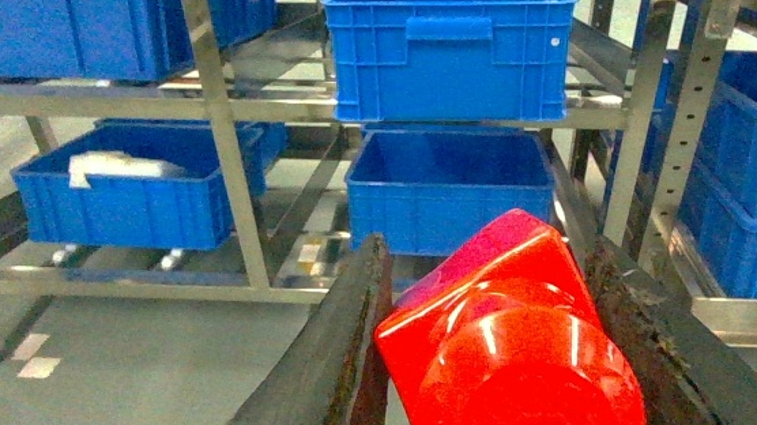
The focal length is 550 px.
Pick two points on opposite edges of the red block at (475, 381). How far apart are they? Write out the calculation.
Real size ≈ 3.1 cm
Endpoints: (409, 416), (597, 317)
Size in pixels = √((597 - 409)² + (416 - 317)²) = 212 px
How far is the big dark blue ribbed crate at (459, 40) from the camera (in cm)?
70.6
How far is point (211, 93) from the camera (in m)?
0.846
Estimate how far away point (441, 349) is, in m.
0.073
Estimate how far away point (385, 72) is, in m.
0.712
